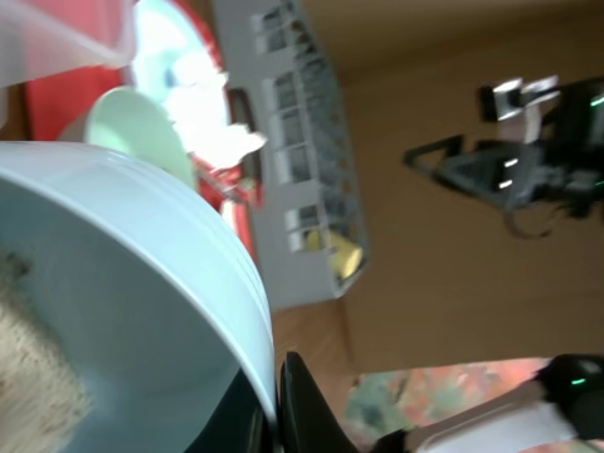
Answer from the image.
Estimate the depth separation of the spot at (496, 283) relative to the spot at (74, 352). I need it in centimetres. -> 89.7cm
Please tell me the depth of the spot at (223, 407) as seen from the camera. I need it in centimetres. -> 6.6cm
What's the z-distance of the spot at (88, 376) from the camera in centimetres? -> 12.9cm
